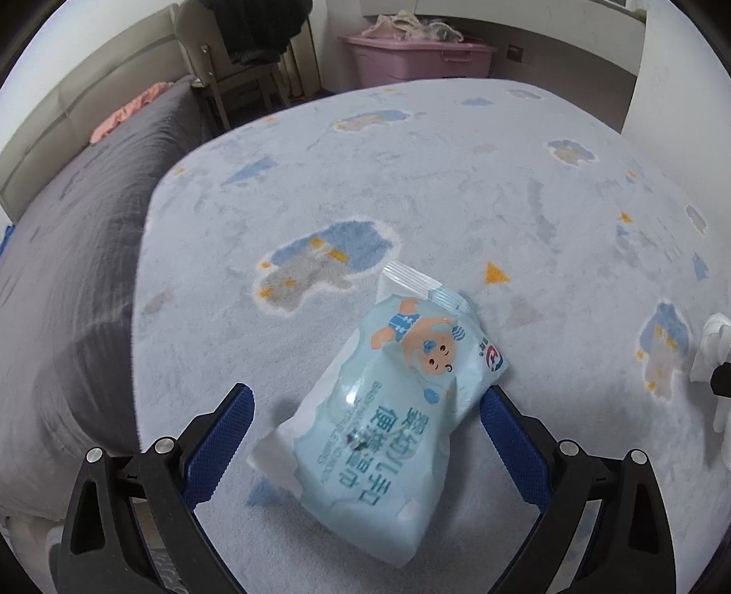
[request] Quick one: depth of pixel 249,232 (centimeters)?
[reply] 18.7 centimeters
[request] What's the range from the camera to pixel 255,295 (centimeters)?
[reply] 15.7 centimeters
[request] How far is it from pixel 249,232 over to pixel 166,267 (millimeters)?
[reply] 75 millimeters
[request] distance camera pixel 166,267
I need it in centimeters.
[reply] 18.1 centimeters
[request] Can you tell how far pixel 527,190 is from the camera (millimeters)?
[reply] 189 millimeters
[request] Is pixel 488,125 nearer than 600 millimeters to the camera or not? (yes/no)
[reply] Yes
